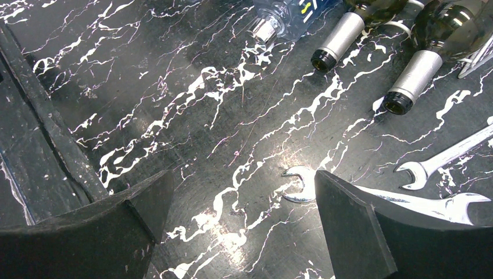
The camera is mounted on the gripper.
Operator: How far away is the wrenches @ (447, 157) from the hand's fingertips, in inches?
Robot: 10.6 inches
